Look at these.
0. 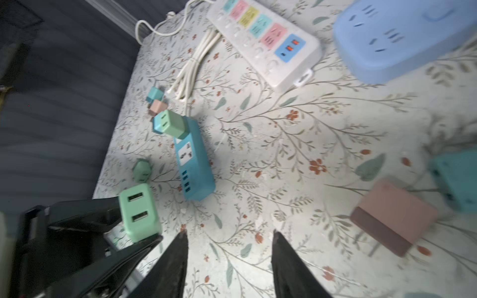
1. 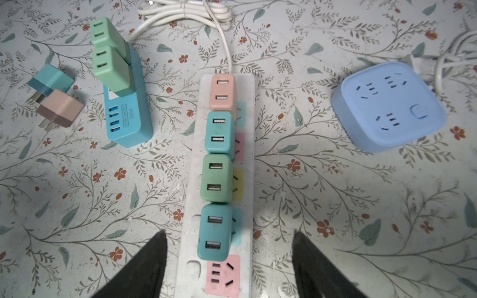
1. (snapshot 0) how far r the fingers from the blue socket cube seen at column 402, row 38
Roughly 23.2 centimetres.
